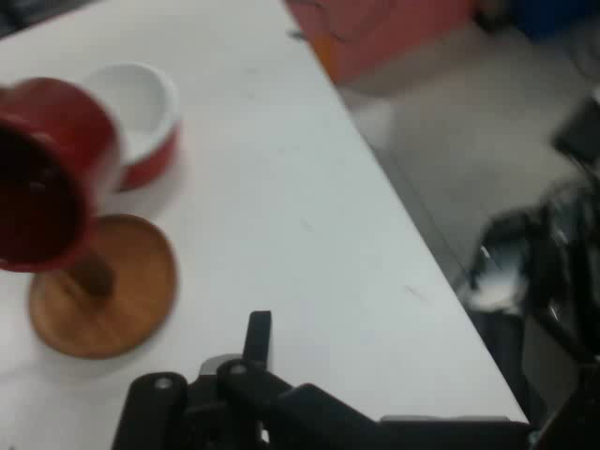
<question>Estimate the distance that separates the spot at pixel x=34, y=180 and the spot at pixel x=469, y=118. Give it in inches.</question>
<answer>46.7 inches.</answer>
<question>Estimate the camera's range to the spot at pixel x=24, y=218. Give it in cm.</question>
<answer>38.5 centimeters.</answer>
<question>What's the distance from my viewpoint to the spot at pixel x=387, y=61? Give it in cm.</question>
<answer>145.2 centimeters.</answer>
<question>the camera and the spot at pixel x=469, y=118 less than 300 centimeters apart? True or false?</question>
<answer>True.</answer>
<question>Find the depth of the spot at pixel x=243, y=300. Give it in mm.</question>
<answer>538 millimeters.</answer>
